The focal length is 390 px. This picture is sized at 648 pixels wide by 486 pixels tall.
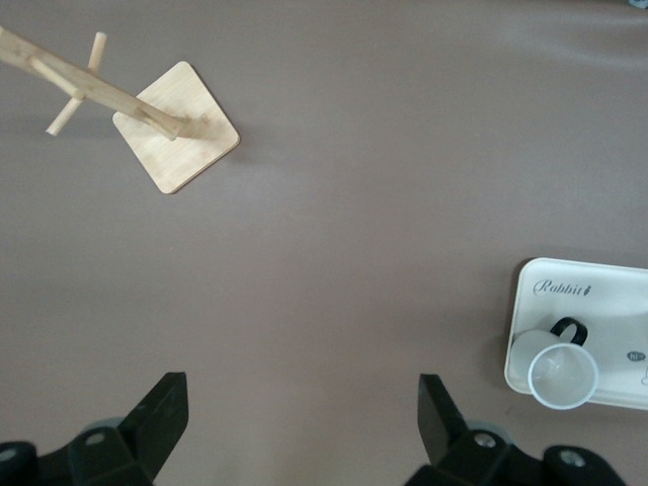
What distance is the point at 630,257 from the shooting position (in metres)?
0.610

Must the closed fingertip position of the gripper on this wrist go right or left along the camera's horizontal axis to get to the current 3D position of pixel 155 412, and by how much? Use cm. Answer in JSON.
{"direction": "left", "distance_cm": 4.4}

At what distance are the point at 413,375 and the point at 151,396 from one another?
58.1cm

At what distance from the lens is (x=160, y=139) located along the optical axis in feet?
2.118

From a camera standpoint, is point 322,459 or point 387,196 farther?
point 322,459

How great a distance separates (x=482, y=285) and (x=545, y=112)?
285 mm

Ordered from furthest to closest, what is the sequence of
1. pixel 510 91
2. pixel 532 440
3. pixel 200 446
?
pixel 200 446 → pixel 532 440 → pixel 510 91

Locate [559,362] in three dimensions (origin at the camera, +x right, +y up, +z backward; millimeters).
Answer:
(373, -186, -625)

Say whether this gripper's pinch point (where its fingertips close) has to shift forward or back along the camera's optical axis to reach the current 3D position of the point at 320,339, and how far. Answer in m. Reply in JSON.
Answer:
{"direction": "forward", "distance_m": 0.495}

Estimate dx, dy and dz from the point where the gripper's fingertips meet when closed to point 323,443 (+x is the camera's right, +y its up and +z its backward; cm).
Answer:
(0.4, -27.6, -50.8)

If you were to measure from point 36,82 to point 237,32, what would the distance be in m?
0.359

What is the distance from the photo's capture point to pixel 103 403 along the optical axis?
699 mm

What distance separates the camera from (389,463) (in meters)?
0.666

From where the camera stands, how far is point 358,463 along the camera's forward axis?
0.670 m

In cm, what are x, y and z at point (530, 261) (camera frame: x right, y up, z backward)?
(32.1, -2.3, -61.8)

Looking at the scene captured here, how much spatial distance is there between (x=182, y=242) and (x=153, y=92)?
25.1 cm

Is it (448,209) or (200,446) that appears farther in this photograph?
(200,446)

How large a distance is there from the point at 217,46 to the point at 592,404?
2.772ft

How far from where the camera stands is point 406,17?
60.8 cm

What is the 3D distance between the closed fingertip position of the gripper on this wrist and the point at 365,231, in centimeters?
48.9

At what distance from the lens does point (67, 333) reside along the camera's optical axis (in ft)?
2.279

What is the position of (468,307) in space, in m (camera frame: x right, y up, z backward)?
(0.229, -0.097, -0.636)

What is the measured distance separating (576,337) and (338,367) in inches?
14.37

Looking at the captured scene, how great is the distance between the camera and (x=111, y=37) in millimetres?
649

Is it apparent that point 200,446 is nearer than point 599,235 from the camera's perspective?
No

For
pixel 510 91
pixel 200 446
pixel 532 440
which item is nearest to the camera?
pixel 510 91

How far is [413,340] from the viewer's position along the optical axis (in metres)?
0.647
